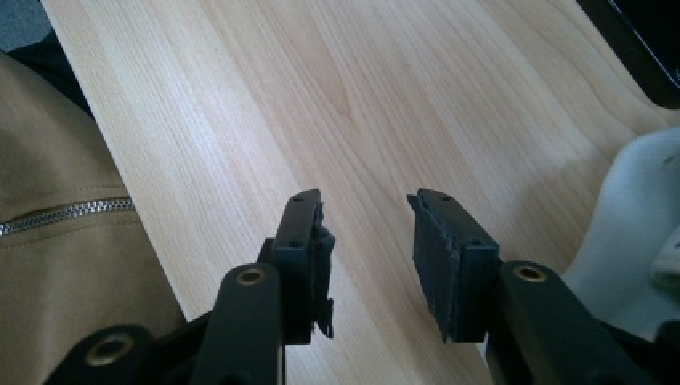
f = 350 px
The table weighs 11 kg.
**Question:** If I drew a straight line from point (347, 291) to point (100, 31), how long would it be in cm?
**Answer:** 20.6 cm

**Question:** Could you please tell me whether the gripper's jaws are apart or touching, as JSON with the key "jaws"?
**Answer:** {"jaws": "apart"}

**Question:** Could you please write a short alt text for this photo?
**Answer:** A black two-jawed gripper above a light wood-grain surface, with tan zipped material on the left and a smooth white object on the right.

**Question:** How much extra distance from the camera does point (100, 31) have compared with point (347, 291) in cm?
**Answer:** 3.7 cm

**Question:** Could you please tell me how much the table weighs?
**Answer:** The table weighs 11 kg.

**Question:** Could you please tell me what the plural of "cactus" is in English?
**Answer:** The plural of "cactus" is "cacti", although "cactuses" is also accepted.

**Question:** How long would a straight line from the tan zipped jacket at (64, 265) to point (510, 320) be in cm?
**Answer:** 21.0 cm

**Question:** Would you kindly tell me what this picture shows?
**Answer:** It shows a view from behind a black gripper over a pale wood-grain surface, with tan material with a metal zip to the left, a white object to the right and part of a dark, glossy object in the top right corner.

